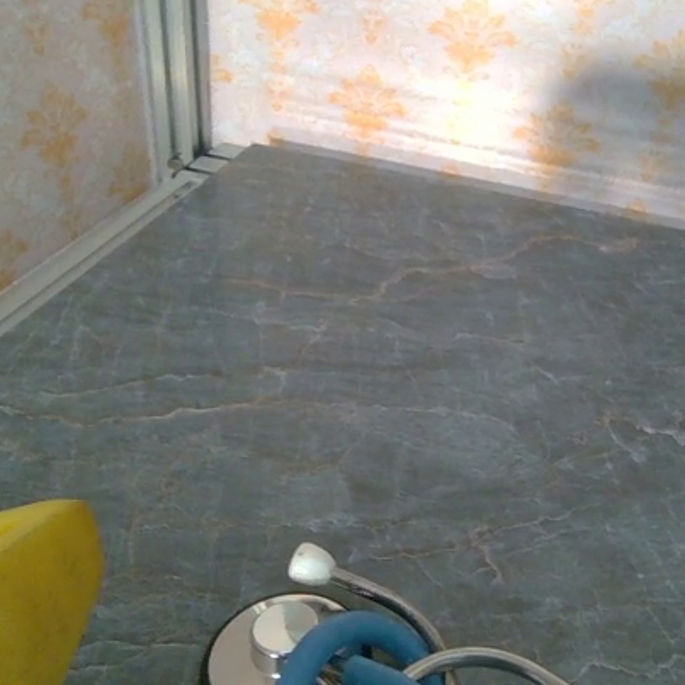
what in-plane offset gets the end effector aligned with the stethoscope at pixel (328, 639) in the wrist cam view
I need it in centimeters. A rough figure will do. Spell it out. Two centimetres to the left, then eight centimetres down
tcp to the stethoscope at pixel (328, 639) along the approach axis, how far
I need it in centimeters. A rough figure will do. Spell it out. Four centimetres
